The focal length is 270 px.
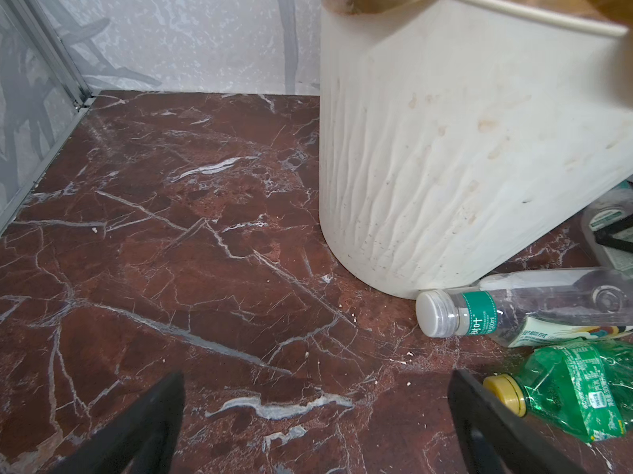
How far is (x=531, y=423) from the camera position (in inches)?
9.39

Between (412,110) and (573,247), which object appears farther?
(573,247)

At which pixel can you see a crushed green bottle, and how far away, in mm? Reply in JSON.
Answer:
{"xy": [603, 381], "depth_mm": 223}

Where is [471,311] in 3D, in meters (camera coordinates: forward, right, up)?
(0.238, 0.138, -0.062)

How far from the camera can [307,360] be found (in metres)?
0.25

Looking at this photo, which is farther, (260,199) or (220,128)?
(220,128)

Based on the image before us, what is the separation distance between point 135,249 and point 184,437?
0.635ft

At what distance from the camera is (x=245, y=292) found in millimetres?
286

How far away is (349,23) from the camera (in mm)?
138

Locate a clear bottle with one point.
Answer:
(513, 307)

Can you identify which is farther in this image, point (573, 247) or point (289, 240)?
point (573, 247)

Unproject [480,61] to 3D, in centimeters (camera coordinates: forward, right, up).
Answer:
(10.7, 6.6, 6.6)

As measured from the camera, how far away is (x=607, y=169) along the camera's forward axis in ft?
0.44

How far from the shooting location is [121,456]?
2.61 inches

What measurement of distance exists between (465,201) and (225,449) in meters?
0.25

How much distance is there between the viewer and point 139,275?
28.8 cm

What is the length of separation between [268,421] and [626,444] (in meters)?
0.31

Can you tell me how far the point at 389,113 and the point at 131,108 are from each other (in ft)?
1.58

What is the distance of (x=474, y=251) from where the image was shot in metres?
0.20
